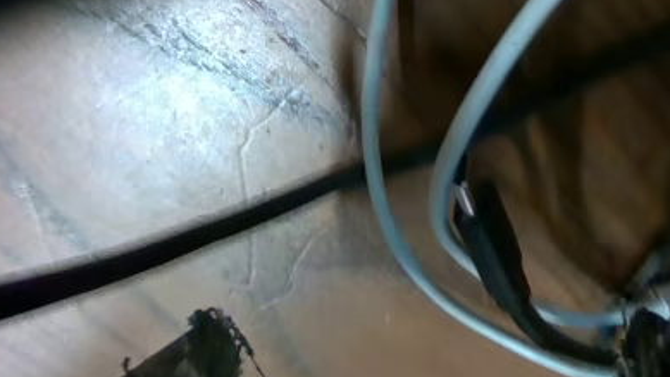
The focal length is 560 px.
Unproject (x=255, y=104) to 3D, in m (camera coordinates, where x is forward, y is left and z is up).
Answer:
(0.117, 0.016, 0.017)

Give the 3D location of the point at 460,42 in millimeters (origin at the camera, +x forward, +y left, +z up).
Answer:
(103, -24, 28)

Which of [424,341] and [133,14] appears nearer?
[133,14]

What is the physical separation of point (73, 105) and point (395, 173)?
0.07m

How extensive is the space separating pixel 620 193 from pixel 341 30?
0.07 m

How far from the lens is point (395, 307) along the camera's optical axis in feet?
0.45

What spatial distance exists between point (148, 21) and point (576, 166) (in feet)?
0.29

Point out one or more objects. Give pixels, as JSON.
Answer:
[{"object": "white cord", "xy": [372, 117]}, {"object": "black cord", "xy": [500, 264]}]

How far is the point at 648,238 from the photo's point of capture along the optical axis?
0.377 feet

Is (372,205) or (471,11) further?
(372,205)

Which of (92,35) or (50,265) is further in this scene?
(50,265)

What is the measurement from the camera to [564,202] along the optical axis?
11.4cm

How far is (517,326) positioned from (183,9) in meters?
0.10

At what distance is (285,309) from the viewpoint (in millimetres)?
141

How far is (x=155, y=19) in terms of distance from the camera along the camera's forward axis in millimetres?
113

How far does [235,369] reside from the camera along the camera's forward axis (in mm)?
102

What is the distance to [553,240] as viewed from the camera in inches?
4.69

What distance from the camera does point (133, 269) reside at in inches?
5.63
